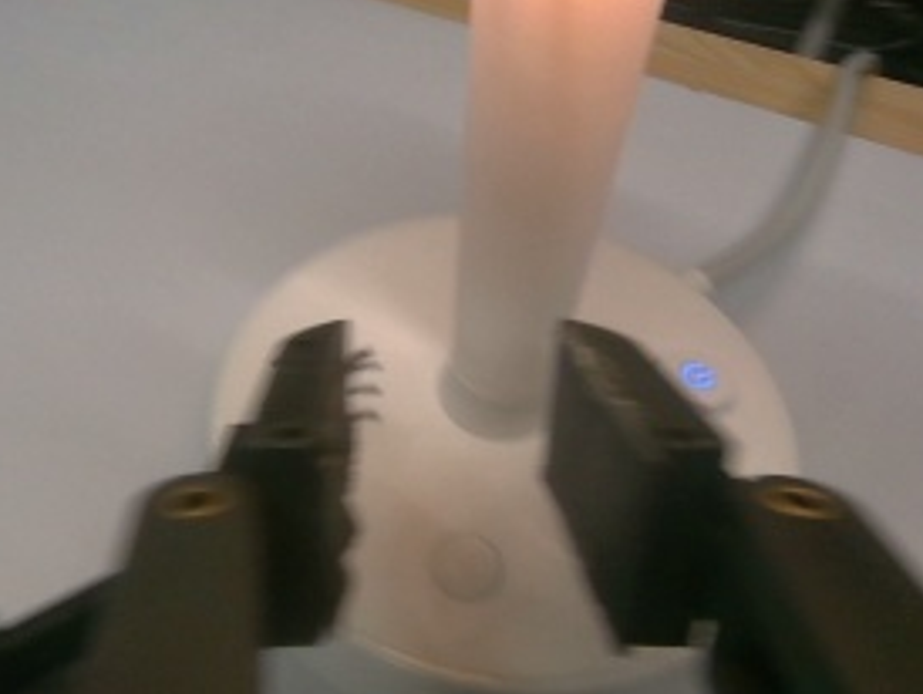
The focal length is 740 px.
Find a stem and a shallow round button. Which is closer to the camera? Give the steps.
Stem: pixel (544, 160), depth ≈ 9.7 cm
Shallow round button: pixel (466, 564), depth ≈ 12.2 cm
Comparison: 9.7 < 12.2
Answer: stem
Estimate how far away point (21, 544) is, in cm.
15.6
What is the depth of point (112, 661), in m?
0.051
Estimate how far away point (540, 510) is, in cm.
12.8
